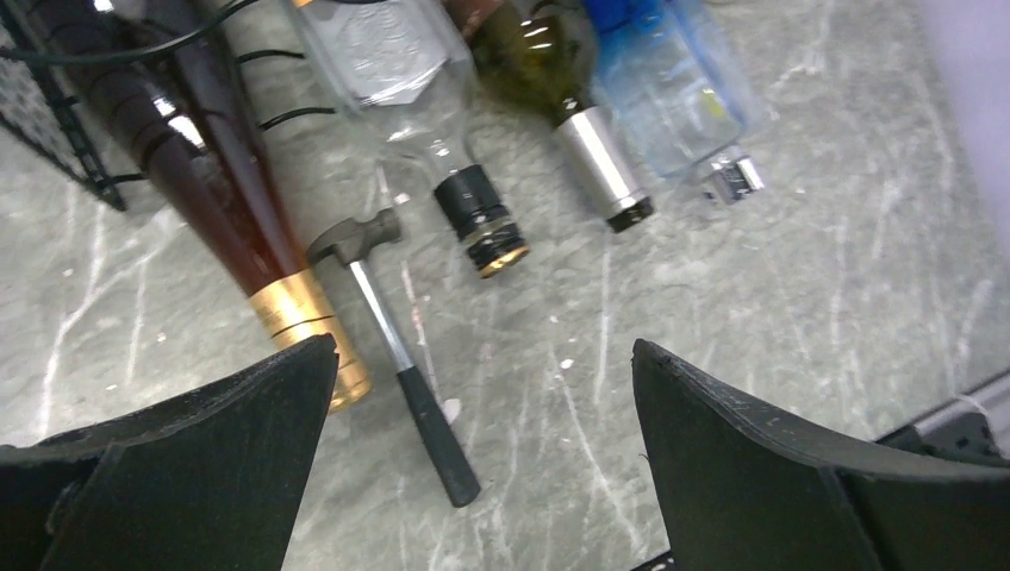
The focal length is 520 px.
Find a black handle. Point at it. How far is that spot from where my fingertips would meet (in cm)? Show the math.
Where the fingertips would meet: at (482, 349), depth ≈ 14.9 cm
Black handle: at (447, 455), depth ≈ 27.8 cm
Forward = object depth − fingertip depth = 27.8 − 14.9 = 12.9 cm
Right of the fingertips ≈ -2.4 cm
Down from the fingertips ≈ 7.3 cm
Straight-line distance = √(forward² + right² + down²) = √(12.9² + (-2.4)² + 7.3²) = 15.0 cm
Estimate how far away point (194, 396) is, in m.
0.095
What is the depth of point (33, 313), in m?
0.232
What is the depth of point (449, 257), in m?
0.308
